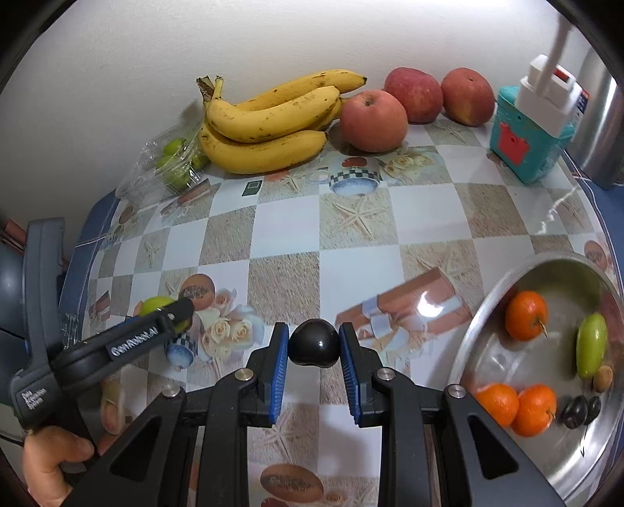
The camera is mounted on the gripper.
- In terms of distance from the camera, does the small dark plum at pixel (314, 343) exceed point (230, 407)?
- Yes.
- Point (172, 277) is less than 10 cm from camera, true?
- No.
- camera to point (430, 181) distance pls
Use cm.
- ~19.8 cm.
- Which of point (294, 371) and point (263, 227) is at the front, depth-wise?
- Point (294, 371).
- Please report the distance between the lens and point (234, 175). Use cm.
- ~28.3 cm.
- How far does the camera sit from point (322, 254) in cm?
- ~19.9 cm.
